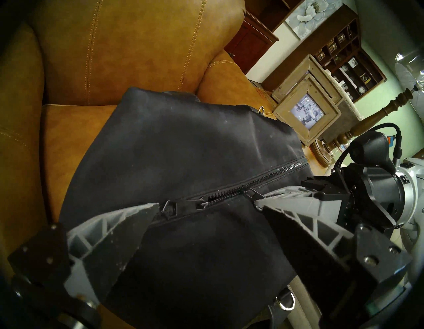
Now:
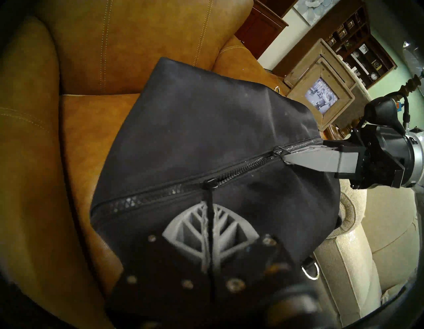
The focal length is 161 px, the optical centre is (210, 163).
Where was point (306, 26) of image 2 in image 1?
[296, 41]
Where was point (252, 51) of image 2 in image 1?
[241, 65]
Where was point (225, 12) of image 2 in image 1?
[215, 26]
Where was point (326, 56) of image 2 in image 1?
[314, 71]
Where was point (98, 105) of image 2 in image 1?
[81, 117]
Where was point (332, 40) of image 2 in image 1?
[322, 54]
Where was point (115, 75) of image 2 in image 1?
[100, 86]
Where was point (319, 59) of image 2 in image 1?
[307, 75]
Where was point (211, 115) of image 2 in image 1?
[186, 144]
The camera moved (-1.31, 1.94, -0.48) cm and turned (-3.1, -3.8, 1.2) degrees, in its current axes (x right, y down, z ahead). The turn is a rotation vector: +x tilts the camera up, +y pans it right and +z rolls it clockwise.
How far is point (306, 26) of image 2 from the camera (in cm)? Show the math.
Same point in image 1: (296, 41)
Lens distortion: too large to triangulate
Estimated depth ~ 210.5 cm
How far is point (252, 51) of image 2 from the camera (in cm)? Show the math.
Same point in image 1: (241, 65)
Lens distortion: too large to triangulate
Estimated depth ~ 165.3 cm
